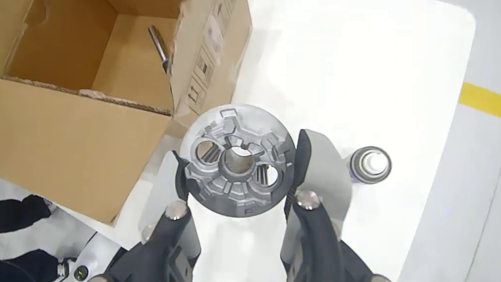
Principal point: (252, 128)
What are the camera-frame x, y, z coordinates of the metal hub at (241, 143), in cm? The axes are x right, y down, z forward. (-0.3, 0.0, 11.2)
